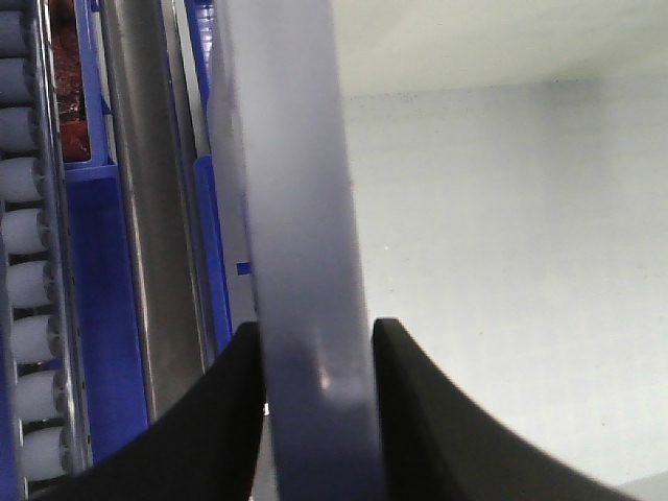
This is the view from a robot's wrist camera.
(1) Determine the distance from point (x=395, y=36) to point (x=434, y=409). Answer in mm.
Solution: 170
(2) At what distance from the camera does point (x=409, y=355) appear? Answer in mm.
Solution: 98
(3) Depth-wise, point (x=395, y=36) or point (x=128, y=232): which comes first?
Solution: point (x=395, y=36)
